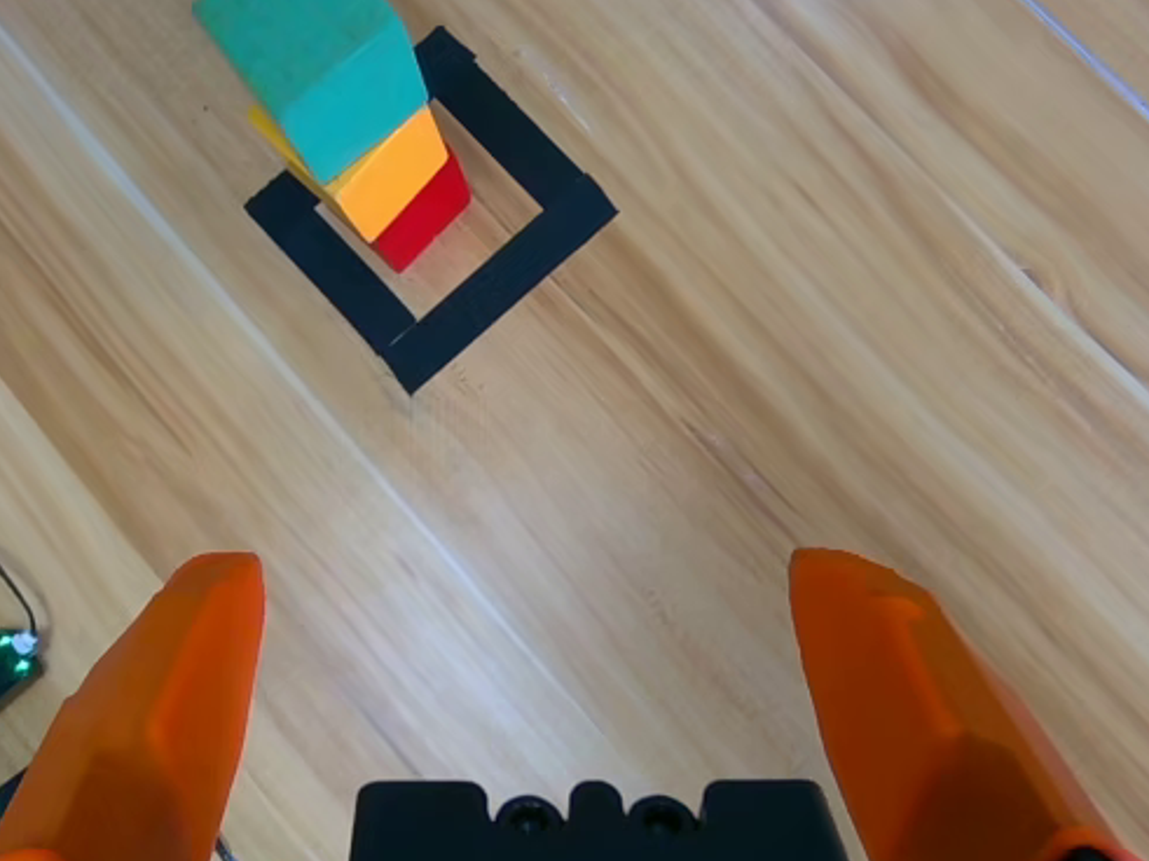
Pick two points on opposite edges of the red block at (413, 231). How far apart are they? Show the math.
True size ≈ 4.1 cm
Edge pixels: (386, 263), (463, 175)
Apparent size = √((463 - 386)² + (263 - 175)²) = 117 px
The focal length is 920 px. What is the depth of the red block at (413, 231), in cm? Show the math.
Depth = focal length × true size / apparent size = 920 × 4.1 / 117 = 32.2 cm
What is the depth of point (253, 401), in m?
0.352
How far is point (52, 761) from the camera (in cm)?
9.6
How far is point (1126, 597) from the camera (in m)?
0.308
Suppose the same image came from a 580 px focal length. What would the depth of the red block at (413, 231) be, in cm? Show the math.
Depth = focal length × true size / apparent size = 580 × 4.1 / 117 = 20.3 cm
